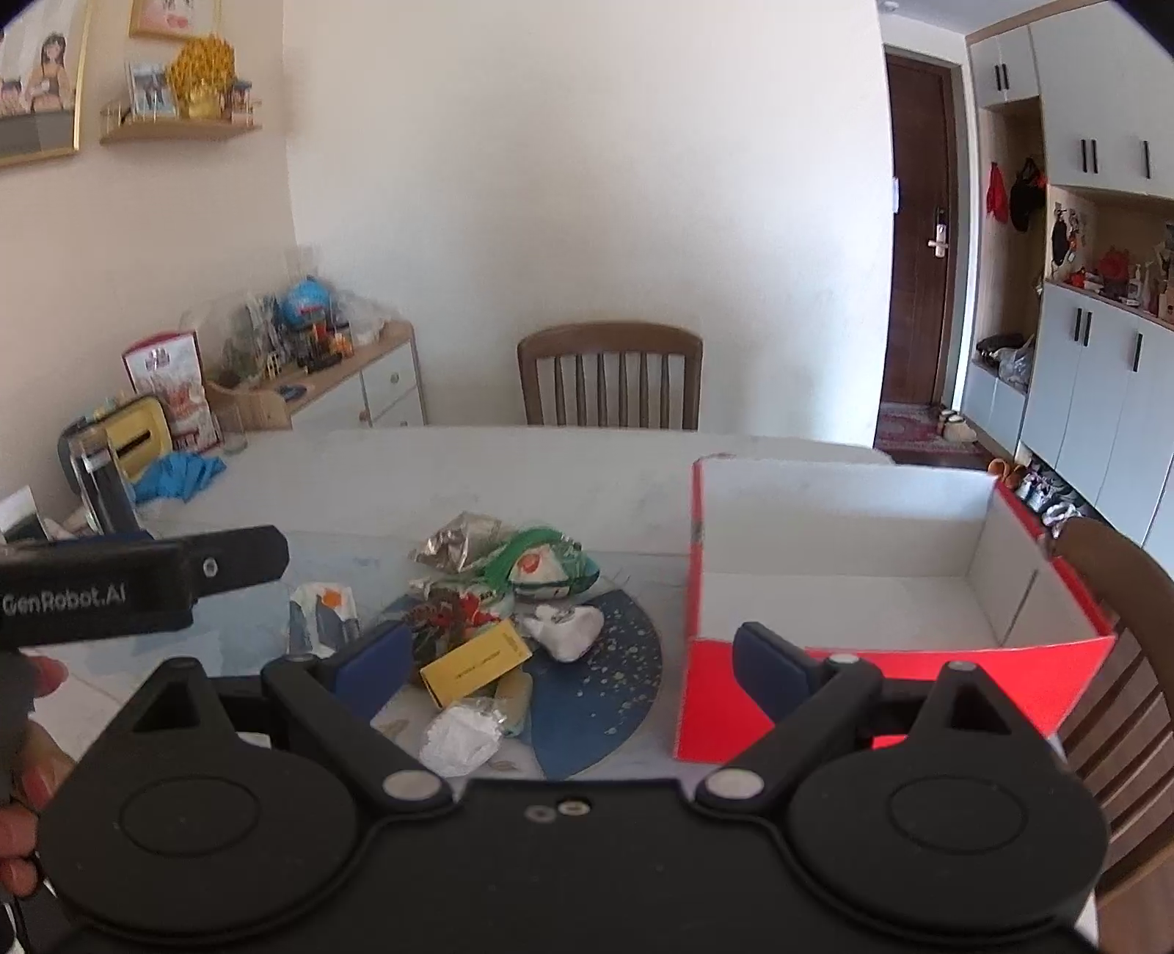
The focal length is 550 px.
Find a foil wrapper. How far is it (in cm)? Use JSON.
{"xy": [459, 544], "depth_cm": 47.6}
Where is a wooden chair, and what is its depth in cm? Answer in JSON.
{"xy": [610, 340], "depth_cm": 129.2}
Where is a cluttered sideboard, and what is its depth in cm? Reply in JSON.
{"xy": [353, 375], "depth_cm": 113.6}
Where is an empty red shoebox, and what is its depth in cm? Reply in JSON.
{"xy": [1028, 676], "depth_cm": 21.8}
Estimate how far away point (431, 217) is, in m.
1.264
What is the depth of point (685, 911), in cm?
3.8
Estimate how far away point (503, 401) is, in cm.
149.7
